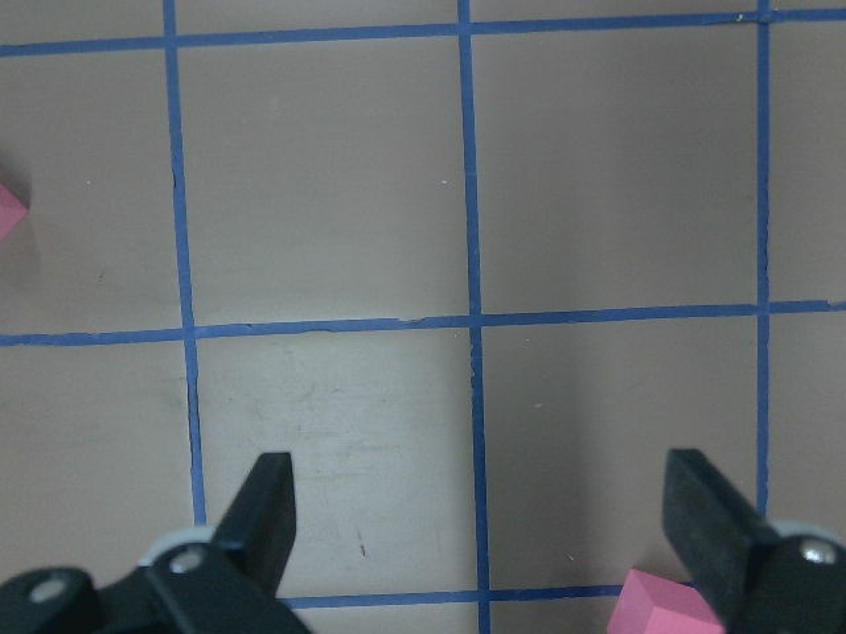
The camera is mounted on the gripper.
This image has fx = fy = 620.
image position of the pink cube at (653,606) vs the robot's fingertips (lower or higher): lower
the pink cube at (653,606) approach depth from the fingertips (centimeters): 26.9
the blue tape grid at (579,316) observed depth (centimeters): 51.2
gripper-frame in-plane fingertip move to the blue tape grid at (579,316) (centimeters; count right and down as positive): [10.1, 3.6]
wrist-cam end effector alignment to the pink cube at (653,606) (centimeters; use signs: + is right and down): [15.0, 24.3]
